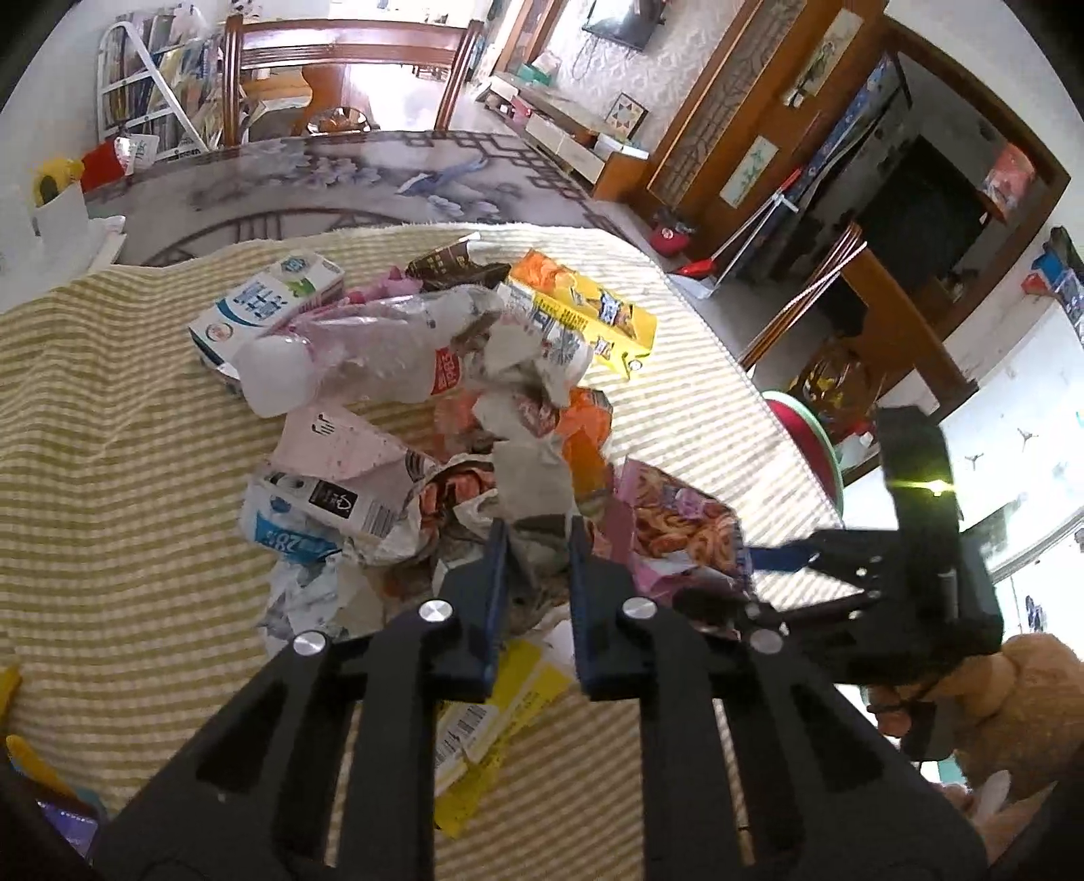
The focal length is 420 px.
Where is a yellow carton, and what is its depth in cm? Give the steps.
Position in the image: (618, 329)
Edge pixels: (515, 264), (649, 353)
Size in pixels = sqrt((649 - 515)^2 + (353 - 264)^2) = 161 px
Real size ≈ 13.0 cm
Depth = focal length * real size / size in pixels = 420 * 13.0 / 161 = 33.9 cm
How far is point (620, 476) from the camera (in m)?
0.215
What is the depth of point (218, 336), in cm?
19.3
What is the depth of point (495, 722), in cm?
13.7
